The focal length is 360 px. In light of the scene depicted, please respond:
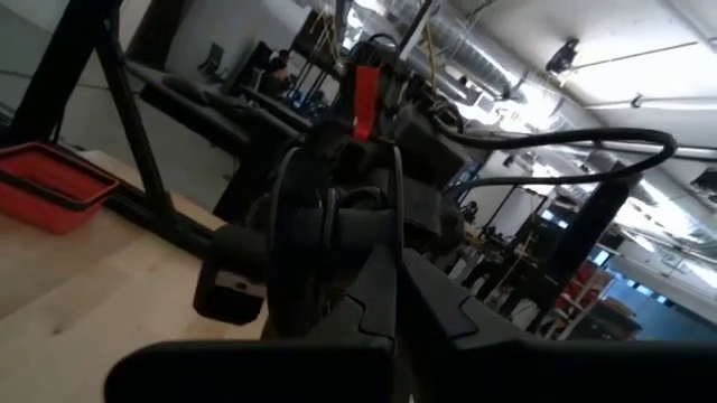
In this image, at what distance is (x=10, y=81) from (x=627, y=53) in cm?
511.5

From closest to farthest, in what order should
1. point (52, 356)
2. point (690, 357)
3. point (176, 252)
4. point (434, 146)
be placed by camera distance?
1. point (690, 357)
2. point (434, 146)
3. point (52, 356)
4. point (176, 252)

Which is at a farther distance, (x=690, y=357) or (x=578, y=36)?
(x=578, y=36)

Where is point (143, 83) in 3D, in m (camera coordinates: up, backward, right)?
(0.289, -0.866, -0.521)

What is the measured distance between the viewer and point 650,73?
3.418 meters

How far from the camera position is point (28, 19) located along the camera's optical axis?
3.850 meters

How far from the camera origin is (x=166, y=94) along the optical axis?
88.1 centimetres

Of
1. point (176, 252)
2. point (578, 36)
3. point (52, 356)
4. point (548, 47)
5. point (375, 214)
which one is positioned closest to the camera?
point (375, 214)

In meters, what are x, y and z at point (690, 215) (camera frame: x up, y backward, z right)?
(-0.141, -4.368, 3.982)

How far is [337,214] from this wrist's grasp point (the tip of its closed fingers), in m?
0.031

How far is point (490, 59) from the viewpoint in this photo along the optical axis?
14.583ft

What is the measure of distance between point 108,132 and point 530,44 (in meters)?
4.286

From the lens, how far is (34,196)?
0.402 m

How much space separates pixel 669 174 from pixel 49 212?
5371mm

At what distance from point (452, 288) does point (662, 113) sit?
4906 millimetres

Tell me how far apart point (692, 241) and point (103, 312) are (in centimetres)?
611.4

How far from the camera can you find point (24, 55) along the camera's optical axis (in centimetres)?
303.5

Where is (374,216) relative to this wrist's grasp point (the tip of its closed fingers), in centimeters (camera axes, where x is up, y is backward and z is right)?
(1.4, -1.7, -0.6)

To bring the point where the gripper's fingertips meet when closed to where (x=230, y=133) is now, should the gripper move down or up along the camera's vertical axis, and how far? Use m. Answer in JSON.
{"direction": "up", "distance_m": 0.196}

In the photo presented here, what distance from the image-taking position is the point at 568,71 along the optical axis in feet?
12.715

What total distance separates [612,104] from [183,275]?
493.1 cm

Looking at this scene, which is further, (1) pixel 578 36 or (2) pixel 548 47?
(2) pixel 548 47

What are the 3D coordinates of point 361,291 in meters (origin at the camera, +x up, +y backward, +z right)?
(-0.018, -0.076, 0.000)

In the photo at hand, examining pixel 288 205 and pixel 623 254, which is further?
pixel 623 254

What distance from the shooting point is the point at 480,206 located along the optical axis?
4842mm

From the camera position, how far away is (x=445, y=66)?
4.648 m

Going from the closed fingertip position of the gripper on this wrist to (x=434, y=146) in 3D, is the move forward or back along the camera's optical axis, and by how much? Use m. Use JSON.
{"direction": "forward", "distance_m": 0.141}
